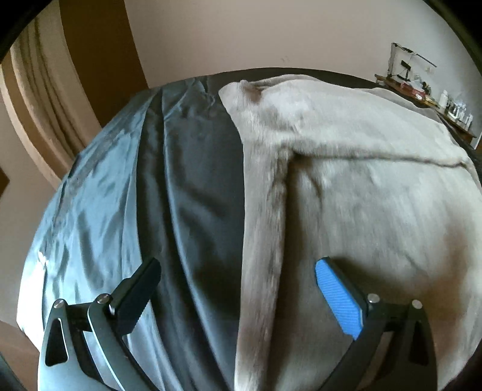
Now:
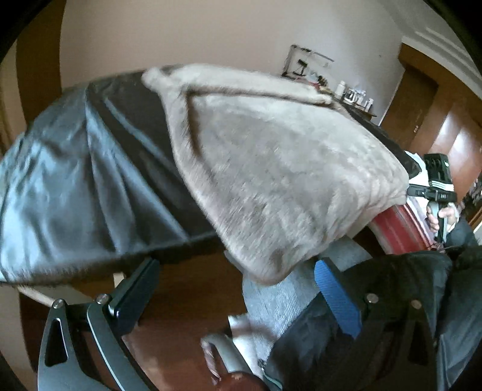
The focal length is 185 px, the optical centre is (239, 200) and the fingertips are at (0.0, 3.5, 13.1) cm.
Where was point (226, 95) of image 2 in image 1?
[353, 164]
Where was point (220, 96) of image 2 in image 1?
[344, 168]
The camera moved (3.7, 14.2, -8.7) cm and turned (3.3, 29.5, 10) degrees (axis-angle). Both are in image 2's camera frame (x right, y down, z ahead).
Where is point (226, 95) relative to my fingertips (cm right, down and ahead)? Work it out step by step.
In image 1: (353, 164)
Lens distortion: too large to triangulate
Depth by eye ≈ 28.2 cm
Right of the camera ≈ -2.3 cm
Down from the camera ≈ -18.2 cm
From the fingertips = (right, down, depth) - fingertips = (-2.3, -18.2, 28.2) - (0.0, 3.5, 13.1) = (-2.3, -21.7, 15.1) cm
If I closed now, would that point be between the fingertips? no
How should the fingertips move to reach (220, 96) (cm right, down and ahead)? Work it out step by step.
In image 1: (344, 168)
Lens distortion: too large to triangulate
Depth by eye ≈ 27.0 cm
Right of the camera ≈ -3.3 cm
Down from the camera ≈ -17.2 cm
From the fingertips = (right, down, depth) - fingertips = (-3.3, -17.2, 27.0) - (0.0, 3.5, 13.1) = (-3.3, -20.7, 13.9) cm
If I closed now, would that point be between the fingertips? no
